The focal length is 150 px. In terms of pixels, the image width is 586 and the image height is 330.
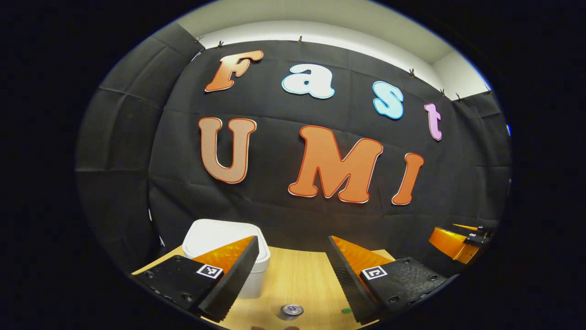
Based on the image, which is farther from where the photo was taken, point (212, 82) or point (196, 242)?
point (212, 82)

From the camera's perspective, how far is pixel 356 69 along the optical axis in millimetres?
541

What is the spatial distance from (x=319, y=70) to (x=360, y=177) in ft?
2.019

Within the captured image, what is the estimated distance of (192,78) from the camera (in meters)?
0.539

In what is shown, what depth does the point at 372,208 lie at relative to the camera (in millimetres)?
632

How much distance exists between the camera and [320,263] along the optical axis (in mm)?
625

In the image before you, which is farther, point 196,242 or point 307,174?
point 307,174

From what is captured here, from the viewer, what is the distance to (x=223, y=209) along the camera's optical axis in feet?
2.204

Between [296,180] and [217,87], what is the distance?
67.0 cm

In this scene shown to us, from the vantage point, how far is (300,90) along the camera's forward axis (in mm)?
574

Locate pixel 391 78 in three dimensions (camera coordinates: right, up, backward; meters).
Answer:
(0.553, 0.584, -0.528)

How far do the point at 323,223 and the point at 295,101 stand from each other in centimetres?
65.6

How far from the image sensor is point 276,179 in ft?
2.019

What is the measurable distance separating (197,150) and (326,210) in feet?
2.326

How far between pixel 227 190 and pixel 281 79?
0.655m

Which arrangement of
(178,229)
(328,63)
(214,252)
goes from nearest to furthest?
(214,252) < (328,63) < (178,229)

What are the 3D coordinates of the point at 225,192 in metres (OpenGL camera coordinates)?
(-0.333, -0.126, -0.648)

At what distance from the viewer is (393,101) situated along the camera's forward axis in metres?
0.542

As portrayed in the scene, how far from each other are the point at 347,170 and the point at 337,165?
0.054 metres

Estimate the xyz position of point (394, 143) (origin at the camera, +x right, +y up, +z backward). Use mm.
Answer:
(483, 142, -575)

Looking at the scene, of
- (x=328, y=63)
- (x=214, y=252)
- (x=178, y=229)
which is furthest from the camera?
(x=178, y=229)

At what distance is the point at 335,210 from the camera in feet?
2.096
